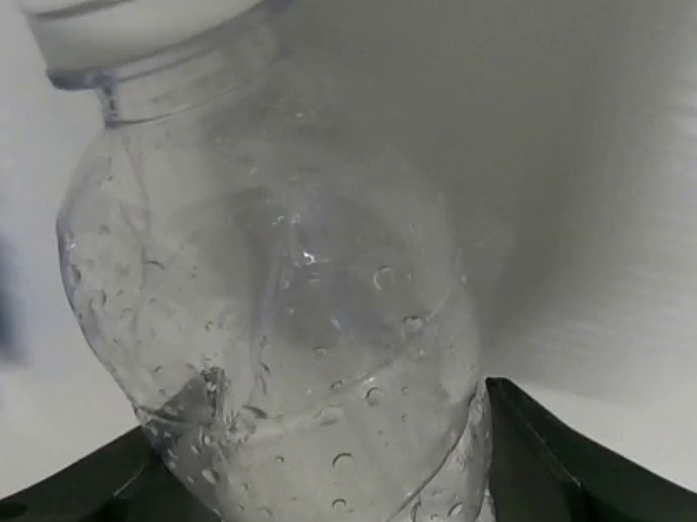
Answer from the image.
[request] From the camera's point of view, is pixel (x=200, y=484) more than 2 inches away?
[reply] yes
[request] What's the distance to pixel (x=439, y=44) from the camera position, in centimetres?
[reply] 10.5 centimetres
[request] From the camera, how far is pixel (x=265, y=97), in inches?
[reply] 4.0 inches
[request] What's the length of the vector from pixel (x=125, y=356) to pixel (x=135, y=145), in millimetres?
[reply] 32 millimetres
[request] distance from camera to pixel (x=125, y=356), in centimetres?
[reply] 10.1 centimetres
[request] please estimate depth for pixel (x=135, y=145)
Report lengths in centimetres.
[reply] 9.4 centimetres
